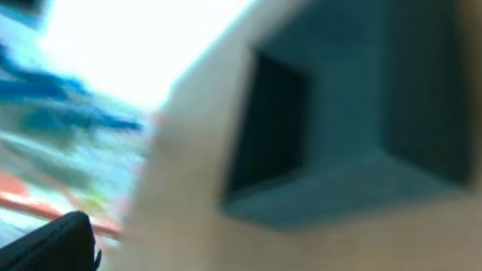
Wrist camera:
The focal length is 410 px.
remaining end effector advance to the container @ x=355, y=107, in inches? 10.0 in
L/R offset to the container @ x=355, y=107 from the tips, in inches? Right: 2.3 in
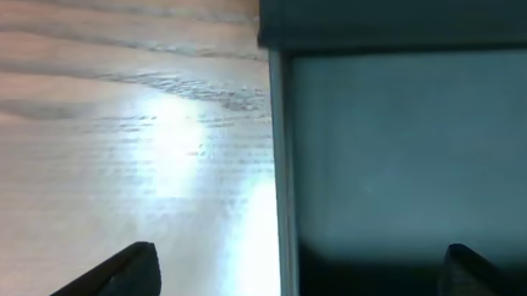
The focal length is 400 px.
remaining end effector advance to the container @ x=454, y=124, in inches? 3.7 in
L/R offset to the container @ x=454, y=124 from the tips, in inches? Right: 2.9 in
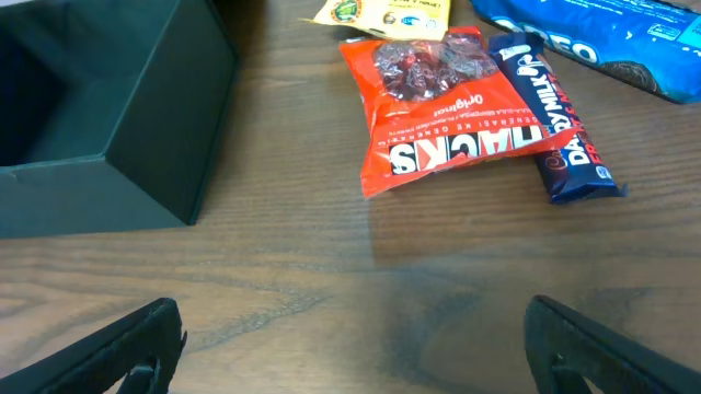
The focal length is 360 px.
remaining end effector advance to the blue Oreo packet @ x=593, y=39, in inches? 7.0 in
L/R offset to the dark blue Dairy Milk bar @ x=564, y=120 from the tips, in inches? Right: 5.0 in
